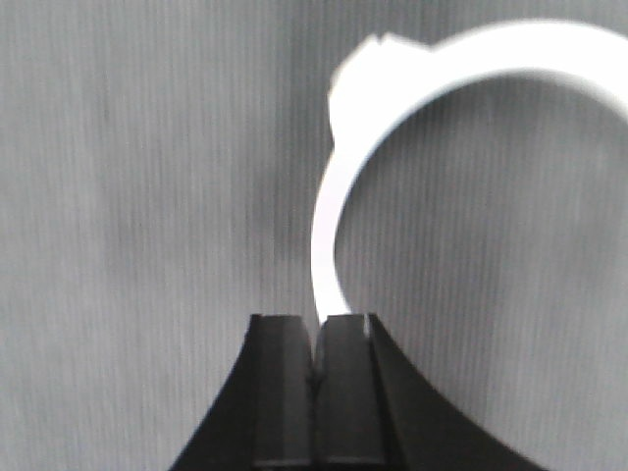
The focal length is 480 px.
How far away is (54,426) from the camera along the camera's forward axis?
0.551 feet

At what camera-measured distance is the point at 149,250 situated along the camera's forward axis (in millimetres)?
157

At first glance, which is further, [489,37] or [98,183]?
[98,183]

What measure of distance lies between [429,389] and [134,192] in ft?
0.369

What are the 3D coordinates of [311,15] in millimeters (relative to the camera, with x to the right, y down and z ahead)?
(-1, -60, 143)

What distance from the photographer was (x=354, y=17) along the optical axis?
143 millimetres

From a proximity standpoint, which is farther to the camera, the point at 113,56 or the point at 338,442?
the point at 113,56

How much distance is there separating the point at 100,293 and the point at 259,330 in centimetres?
8.4

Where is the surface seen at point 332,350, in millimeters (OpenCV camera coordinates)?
(4, 25, 94)

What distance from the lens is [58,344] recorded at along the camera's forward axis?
163 mm

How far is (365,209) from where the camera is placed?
0.519ft

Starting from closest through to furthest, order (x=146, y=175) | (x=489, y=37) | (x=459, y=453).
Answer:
1. (x=459, y=453)
2. (x=489, y=37)
3. (x=146, y=175)

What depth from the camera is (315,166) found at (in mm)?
150

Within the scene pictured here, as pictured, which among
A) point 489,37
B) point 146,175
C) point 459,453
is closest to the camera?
point 459,453

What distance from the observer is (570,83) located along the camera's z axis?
144 millimetres

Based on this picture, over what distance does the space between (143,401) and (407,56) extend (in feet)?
0.472

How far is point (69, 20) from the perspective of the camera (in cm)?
14.8

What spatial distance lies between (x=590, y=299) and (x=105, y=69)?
6.60 inches

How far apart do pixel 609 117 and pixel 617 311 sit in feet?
0.201

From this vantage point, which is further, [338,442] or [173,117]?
[173,117]

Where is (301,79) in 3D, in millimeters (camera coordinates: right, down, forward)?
(-4, -42, 145)

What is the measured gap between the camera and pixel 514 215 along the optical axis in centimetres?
15.4

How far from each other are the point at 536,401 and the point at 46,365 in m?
0.166
